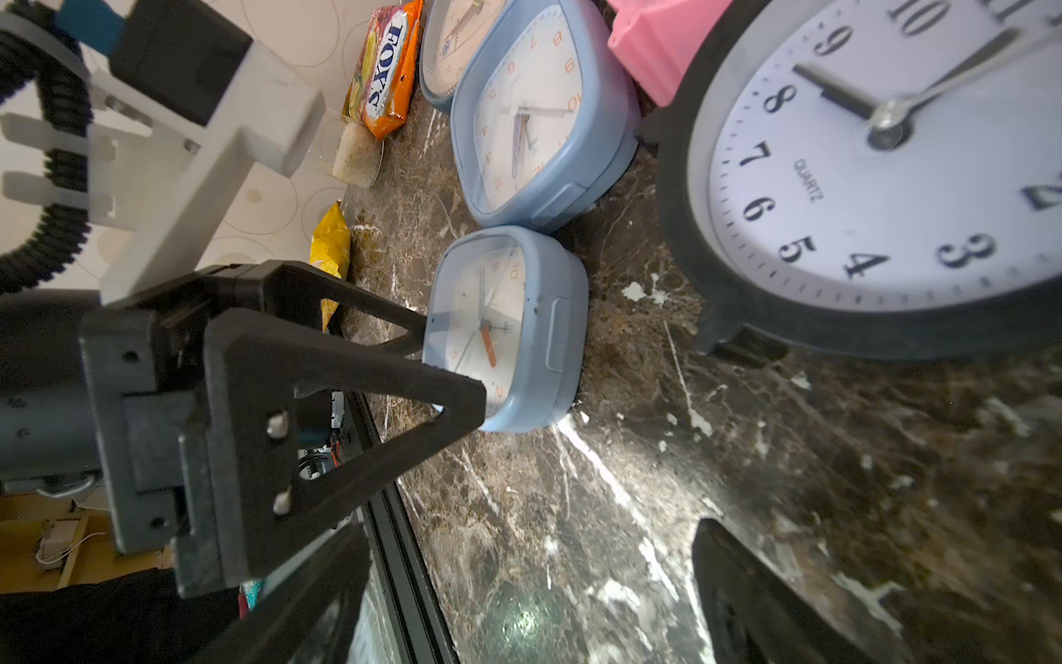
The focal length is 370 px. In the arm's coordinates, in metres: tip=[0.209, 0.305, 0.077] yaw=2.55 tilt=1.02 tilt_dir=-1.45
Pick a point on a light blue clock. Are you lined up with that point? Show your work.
Light blue clock: pixel (510, 291)
Spot straight below the gripper: (661, 505)
Gap right in the picture ≈ -0.051 m
Gap up in the picture ≈ 0.084 m
Picture right, in the arm's axes = (cos(yaw), sin(yaw)) = (cos(2.55), sin(2.55)) = (-0.830, 0.558)
Picture up, in the arm's axes = (-sin(yaw), cos(yaw)) = (-0.558, -0.830)
Move = gap right · picture right + gap up · picture up = -0.051 · (-0.830, 0.558) + 0.084 · (-0.558, -0.830) = (-0.005, -0.098) m
Goal = tip + move = (0.209, 0.305) + (-0.005, -0.098) = (0.204, 0.207) m
Length of the move = √((-0.005)² + (-0.098)²) = 0.098 m
Lined up (within 0.02 m)? 0.098 ≥ 0.02, so no
